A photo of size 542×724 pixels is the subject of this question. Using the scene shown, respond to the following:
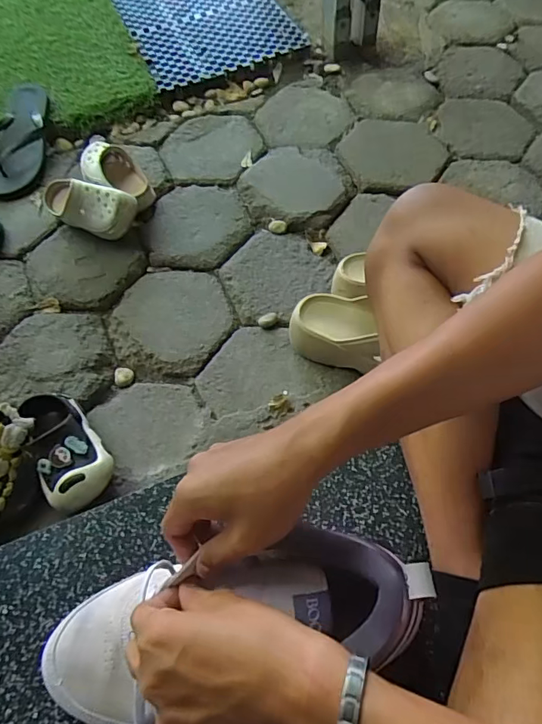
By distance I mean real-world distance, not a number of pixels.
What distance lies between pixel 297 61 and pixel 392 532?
100.9cm

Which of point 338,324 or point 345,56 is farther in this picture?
point 345,56

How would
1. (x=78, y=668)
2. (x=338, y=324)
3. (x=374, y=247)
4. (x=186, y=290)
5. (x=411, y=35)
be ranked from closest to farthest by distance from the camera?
(x=78, y=668) < (x=374, y=247) < (x=338, y=324) < (x=186, y=290) < (x=411, y=35)

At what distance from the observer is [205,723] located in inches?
10.18

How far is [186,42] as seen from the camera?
1092 millimetres

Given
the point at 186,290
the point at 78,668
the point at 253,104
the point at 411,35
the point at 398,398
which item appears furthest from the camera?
the point at 411,35

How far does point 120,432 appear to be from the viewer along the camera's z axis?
0.665 metres

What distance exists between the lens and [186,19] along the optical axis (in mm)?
1130

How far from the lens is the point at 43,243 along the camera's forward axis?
0.853 meters

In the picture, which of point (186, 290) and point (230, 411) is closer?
point (230, 411)

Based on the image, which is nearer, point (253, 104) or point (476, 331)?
point (476, 331)

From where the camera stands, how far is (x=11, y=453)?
0.587m

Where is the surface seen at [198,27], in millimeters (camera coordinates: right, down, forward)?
(-172, -787, 1121)

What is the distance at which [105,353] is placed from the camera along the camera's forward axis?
73.6 cm

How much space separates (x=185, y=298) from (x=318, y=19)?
2.852 feet

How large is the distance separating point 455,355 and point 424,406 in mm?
40

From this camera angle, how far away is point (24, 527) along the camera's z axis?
0.590m

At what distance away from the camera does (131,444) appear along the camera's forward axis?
65.3cm

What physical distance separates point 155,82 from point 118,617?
1042 mm

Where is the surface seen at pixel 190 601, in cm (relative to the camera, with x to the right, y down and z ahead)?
(-5.5, 16.5, 32.8)

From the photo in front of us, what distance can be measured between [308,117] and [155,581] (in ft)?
2.971

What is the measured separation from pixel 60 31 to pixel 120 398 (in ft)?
3.139

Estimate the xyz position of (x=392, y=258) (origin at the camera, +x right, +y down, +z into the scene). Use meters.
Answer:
(0.115, -0.098, 0.452)
